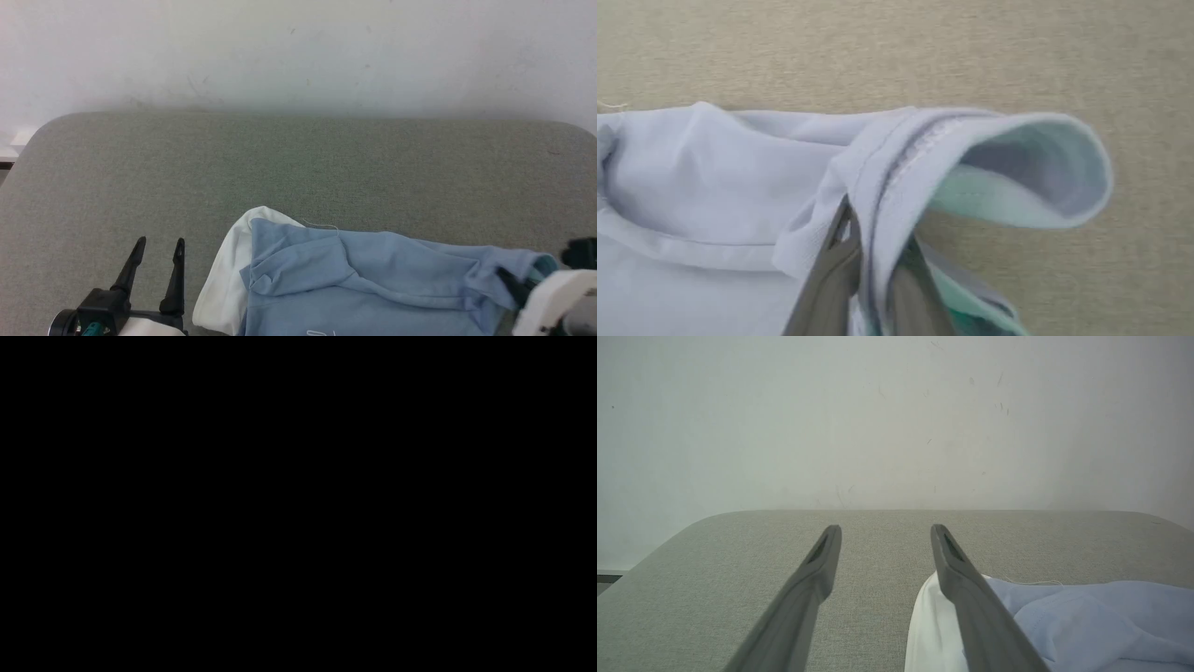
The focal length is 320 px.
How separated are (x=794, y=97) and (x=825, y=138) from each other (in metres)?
0.06

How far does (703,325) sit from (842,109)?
15.3 centimetres

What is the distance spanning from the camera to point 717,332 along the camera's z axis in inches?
6.89

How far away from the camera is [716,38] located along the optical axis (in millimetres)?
259

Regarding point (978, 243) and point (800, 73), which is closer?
point (978, 243)

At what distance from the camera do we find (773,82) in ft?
0.75

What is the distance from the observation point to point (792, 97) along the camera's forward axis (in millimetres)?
221

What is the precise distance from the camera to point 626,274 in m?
0.18

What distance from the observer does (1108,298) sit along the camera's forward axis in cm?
16.1

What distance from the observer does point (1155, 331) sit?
15.5 centimetres

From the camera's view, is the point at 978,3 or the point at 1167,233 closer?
the point at 1167,233

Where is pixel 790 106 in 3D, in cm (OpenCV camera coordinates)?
(-7.3, -4.3, 21.8)

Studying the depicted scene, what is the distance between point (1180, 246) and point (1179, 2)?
6.04 inches

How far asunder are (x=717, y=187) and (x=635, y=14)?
26.4cm

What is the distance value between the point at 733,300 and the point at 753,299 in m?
0.01

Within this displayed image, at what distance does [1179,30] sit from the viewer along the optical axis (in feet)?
0.65

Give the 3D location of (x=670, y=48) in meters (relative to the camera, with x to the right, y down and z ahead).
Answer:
(-0.202, -0.107, 0.266)

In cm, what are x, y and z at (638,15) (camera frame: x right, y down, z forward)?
(-26.6, -15.8, 30.2)

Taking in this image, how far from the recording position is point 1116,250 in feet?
0.54

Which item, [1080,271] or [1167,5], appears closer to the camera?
[1080,271]

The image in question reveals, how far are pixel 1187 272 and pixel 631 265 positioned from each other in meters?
0.30
